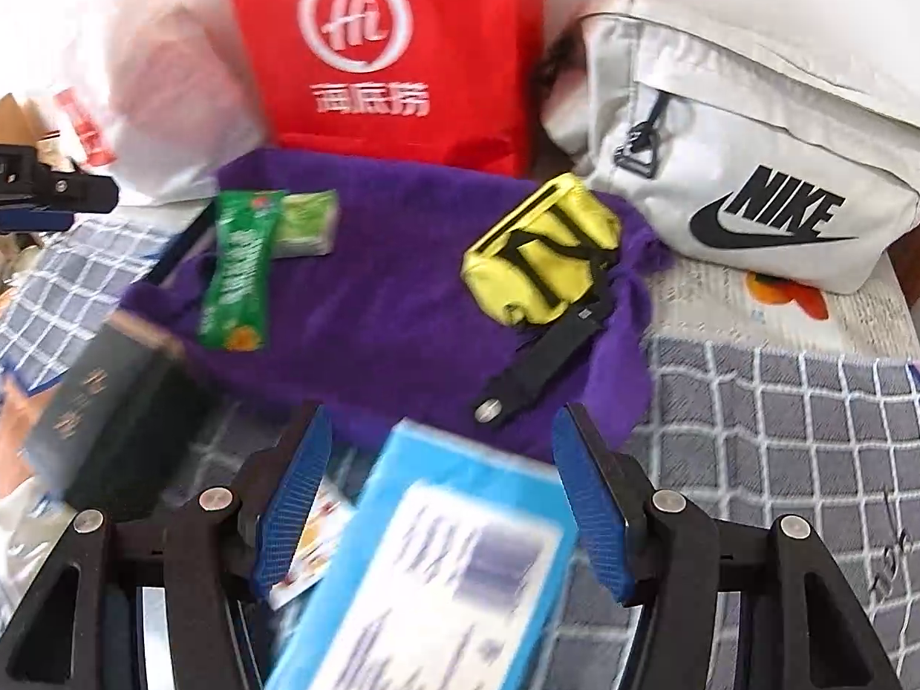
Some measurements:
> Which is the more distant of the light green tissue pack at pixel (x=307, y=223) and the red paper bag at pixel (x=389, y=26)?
The farther one is the light green tissue pack.
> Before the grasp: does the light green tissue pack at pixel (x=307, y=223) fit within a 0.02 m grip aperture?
no
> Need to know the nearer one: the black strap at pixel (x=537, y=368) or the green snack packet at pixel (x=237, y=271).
The black strap.
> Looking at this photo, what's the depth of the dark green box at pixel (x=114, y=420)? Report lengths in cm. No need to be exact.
Close to 19 cm.
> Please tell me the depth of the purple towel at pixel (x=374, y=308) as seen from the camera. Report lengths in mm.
It's about 302 mm away.
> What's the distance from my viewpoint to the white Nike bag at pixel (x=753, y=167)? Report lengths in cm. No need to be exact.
Estimated at 25 cm.
